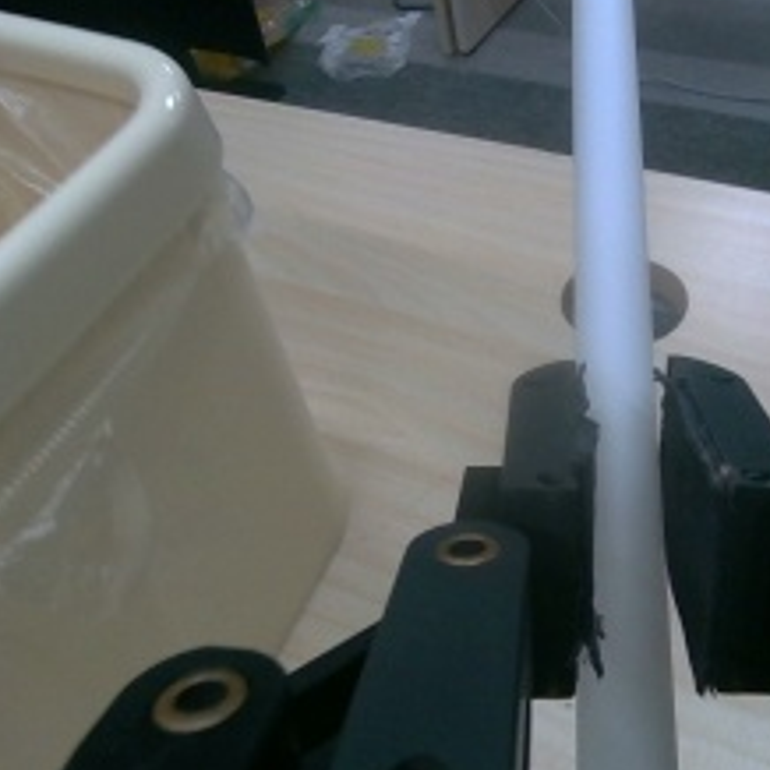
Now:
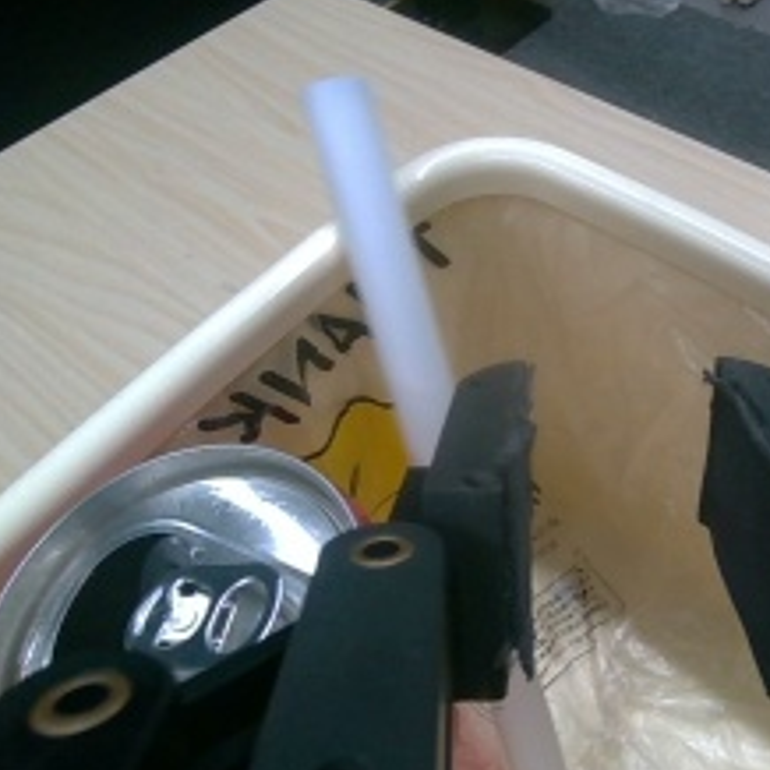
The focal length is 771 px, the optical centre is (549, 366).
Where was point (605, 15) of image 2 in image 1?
[337, 83]
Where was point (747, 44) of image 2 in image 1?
[472, 85]
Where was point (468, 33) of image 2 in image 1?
hidden
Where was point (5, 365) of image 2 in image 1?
out of view
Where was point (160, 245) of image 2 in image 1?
out of view
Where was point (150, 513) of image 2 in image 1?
out of view
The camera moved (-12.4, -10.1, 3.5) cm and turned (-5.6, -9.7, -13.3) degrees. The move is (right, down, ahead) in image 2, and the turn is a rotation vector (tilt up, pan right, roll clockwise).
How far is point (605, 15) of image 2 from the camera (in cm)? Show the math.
In image 1: (337, 83)
Lens distortion: small
With the camera's turn undone = (337, 83) rotated by (5.6, 9.7, 13.3) degrees = (545, -25)
Parallax in x = 545 − 605 = -60 px
Pixels from centre = 545 − 549 = -4 px
Depth = (focal length × move right − pixels from centre × move ahead) ÷ parallax = (771 × (-12.4) − (-4) × 3.5) ÷ (-60) = (-9560.4 − (-14)) ÷ (-60) = -9546.4 ÷ (-60) = 159.1 cm
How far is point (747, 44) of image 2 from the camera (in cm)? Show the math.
In image 1: (472, 85)
Lens distortion: small
With the camera's turn undone = (472, 85) rotated by (5.6, 9.7, 13.3) degrees = (680, 0)
Parallax in x = 680 − 747 = -67 px
Pixels from centre = 680 − 549 = 131 px
Depth = (focal length × move right − pixels from centre × move ahead) ÷ parallax = (771 × (-12.4) − 131 × 3.5) ÷ (-67) = (-9560.4 − 458.5) ÷ (-67) = -10018.9 ÷ (-67) = 149.5 cm
